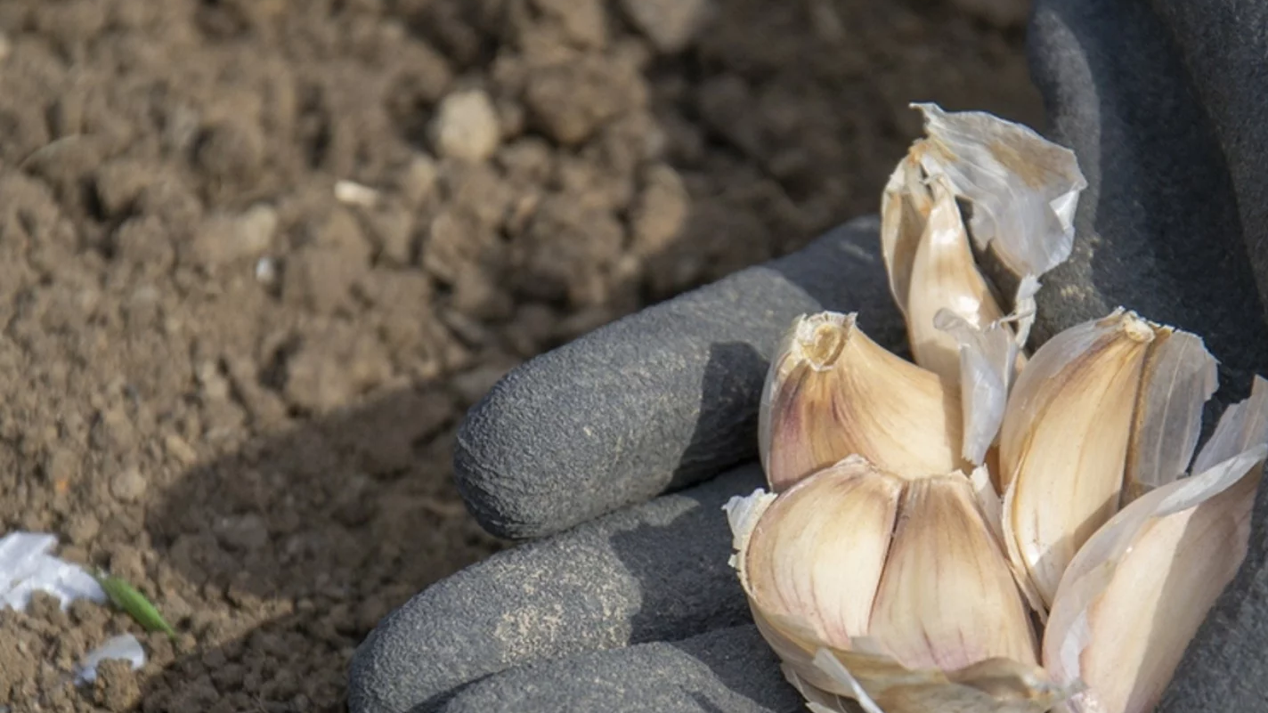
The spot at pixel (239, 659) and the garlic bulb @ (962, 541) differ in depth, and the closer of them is the garlic bulb @ (962, 541).
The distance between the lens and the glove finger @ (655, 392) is 8.9 in.
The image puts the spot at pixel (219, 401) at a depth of 10.3 in.
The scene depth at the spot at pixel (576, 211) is 11.1 in.
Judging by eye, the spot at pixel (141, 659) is 9.3 in from the camera.
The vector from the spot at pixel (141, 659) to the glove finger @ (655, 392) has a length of 2.4 in.
